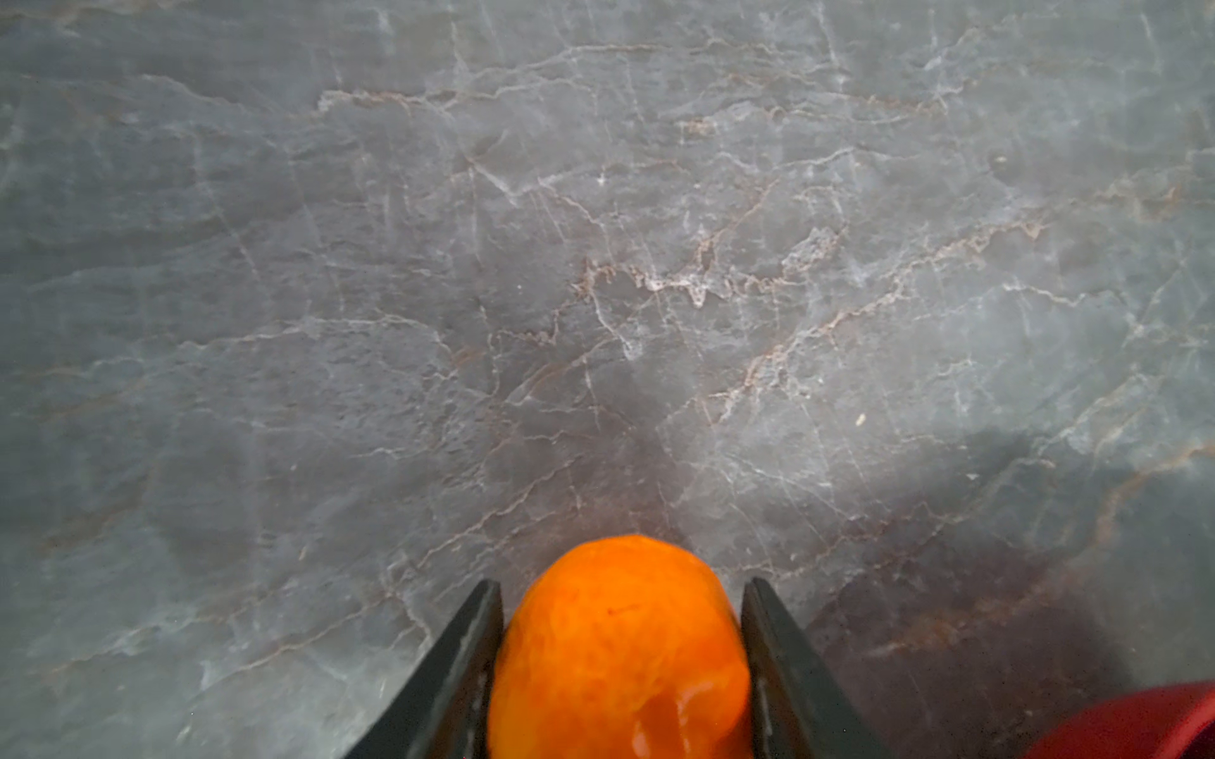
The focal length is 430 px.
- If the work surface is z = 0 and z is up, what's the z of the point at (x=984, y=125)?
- Its height is 0.0 inches.
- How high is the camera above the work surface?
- The camera is at 4.7 inches.
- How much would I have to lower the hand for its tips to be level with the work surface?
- I'd estimate 0.9 inches.
